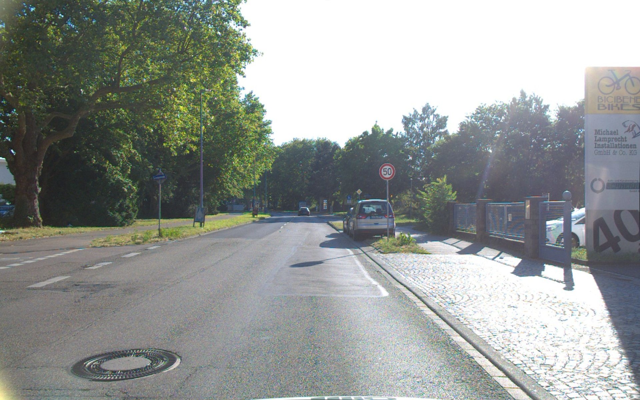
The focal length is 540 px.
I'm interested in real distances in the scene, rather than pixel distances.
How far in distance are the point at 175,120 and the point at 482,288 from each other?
2309 centimetres

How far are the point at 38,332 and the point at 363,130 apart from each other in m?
74.4

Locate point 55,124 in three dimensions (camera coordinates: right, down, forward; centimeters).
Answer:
(-1676, -426, 3348)

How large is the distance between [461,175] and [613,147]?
123 feet

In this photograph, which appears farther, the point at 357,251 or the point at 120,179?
the point at 120,179

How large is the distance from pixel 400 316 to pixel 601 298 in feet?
10.9

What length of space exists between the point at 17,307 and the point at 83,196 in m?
28.5

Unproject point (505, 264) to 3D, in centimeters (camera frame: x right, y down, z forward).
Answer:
(424, 152, 1267)

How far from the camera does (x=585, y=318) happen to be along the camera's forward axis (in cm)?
685

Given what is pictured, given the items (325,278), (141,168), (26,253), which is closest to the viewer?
(325,278)

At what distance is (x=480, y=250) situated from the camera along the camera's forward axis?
16.7 metres

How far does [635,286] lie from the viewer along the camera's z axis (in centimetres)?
945

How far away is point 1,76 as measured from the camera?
23659 mm

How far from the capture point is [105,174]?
36.0 m

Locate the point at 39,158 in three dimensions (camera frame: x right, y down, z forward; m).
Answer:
(-14.98, -1.90, 28.26)

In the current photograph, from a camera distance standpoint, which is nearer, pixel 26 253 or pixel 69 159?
pixel 26 253

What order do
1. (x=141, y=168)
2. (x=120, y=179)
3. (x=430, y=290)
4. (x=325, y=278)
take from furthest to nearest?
1. (x=141, y=168)
2. (x=120, y=179)
3. (x=325, y=278)
4. (x=430, y=290)

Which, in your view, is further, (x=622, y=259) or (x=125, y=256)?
(x=125, y=256)

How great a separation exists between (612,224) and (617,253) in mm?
1385

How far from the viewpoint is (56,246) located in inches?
765

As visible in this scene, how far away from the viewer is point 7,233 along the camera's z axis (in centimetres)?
2329

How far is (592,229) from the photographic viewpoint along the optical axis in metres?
14.8

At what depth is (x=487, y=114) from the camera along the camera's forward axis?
5341cm
